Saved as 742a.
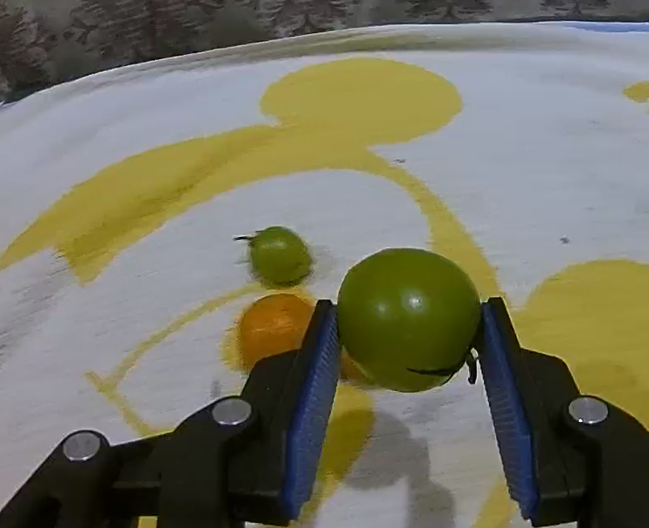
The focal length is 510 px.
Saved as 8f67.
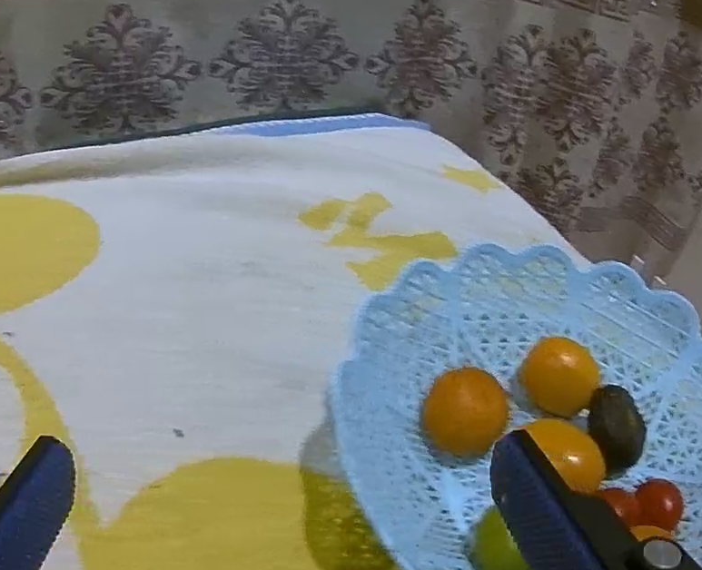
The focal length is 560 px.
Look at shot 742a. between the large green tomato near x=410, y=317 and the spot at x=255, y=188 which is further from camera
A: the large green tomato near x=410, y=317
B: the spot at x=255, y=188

B

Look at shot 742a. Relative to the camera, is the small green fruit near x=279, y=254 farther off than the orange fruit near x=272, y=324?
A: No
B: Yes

B

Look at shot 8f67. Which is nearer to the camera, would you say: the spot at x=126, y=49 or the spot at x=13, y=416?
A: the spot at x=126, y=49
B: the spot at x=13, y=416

B

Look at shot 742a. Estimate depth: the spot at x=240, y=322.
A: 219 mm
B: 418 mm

A

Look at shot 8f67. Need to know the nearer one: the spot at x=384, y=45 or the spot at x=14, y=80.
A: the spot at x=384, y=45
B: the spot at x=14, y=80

B

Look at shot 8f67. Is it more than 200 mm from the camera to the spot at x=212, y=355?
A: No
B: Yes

B

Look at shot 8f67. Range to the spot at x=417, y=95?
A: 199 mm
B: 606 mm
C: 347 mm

B

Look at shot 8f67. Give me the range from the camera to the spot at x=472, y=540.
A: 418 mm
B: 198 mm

B

